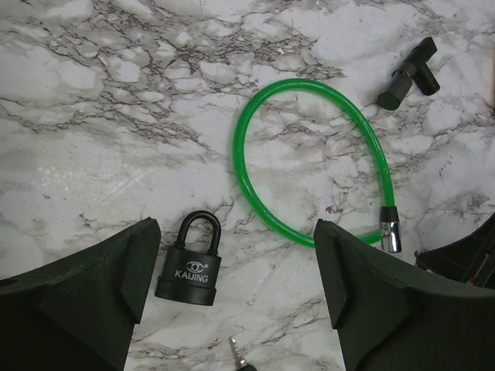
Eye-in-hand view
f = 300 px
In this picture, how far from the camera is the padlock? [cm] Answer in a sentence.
It's about 28.6 centimeters away.
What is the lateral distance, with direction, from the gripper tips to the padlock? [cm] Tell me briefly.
About 5.1 centimeters to the left.
